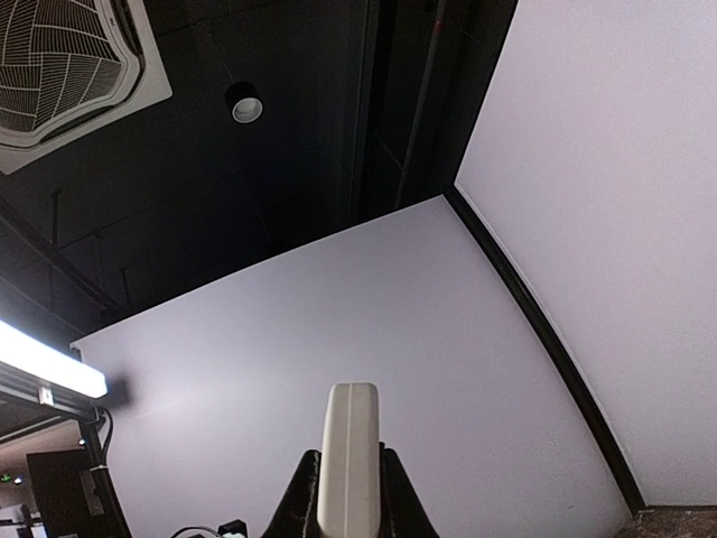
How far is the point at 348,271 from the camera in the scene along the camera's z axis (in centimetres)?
87.2

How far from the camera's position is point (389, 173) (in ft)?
10.081

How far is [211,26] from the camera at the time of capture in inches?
67.41

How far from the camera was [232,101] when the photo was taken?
6.325 feet

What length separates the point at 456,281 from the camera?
0.873 meters

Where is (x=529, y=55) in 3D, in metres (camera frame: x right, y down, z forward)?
(0.328, -0.387, 0.566)

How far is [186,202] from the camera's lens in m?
2.633

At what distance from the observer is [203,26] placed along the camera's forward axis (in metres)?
1.688

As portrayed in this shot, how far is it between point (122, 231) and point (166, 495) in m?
2.432

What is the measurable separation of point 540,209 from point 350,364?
50.6 centimetres

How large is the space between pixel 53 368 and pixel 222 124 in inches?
83.66

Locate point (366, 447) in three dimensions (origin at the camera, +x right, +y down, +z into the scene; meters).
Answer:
(0.004, 0.040, 0.080)

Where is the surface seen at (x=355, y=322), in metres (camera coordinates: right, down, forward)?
(0.017, 0.111, 0.814)

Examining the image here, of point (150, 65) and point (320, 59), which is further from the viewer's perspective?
point (320, 59)

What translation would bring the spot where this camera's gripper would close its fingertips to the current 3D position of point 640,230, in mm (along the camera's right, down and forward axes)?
(470, -116, 399)

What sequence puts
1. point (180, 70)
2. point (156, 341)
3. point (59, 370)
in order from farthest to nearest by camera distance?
point (180, 70), point (156, 341), point (59, 370)

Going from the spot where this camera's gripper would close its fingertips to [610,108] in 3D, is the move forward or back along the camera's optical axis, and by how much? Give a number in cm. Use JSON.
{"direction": "forward", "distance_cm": 36.7}

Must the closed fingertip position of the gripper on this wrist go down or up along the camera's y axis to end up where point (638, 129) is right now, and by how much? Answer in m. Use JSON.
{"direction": "up", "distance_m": 0.260}

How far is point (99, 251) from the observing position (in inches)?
99.43

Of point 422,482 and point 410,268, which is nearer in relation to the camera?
point 422,482

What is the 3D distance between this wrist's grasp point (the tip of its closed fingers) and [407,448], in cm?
67.7

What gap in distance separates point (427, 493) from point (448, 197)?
713 mm

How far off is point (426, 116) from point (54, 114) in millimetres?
2482

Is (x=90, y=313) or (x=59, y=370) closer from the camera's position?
(x=59, y=370)

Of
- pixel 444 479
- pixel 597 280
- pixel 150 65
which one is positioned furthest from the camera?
pixel 150 65

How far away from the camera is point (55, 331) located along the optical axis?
2.317 metres

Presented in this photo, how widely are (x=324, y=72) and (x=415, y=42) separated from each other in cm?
65.9
